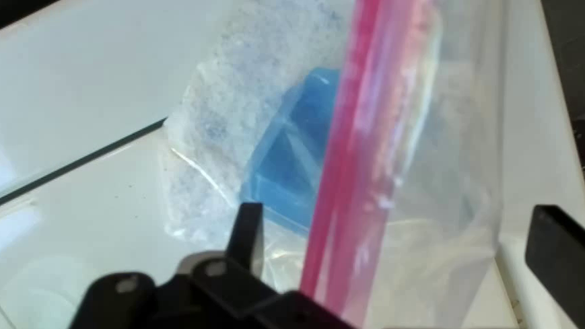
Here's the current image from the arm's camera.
(1) How far back from the lens is point column 223, row 205 (mm)? No need to be exact.
Solution: 285 mm.
(2) In this picture, how far from the camera is the bench near column 89, row 213 (mm)? No need to be exact.
Solution: 312 mm.
(3) Need to know the nearer one: point column 71, row 243 or point column 579, row 73.
Solution: Point column 71, row 243.
(4) Report the depth value at point column 132, row 261. Answer in mm. No need to be exact.
Solution: 324 mm.
(5) Estimate depth: point column 340, row 324. Answer in mm. No need to be exact.
Solution: 89 mm.
(6) What's the camera depth reading for point column 282, row 256 (mm)? No need to be exact.
Solution: 314 mm.
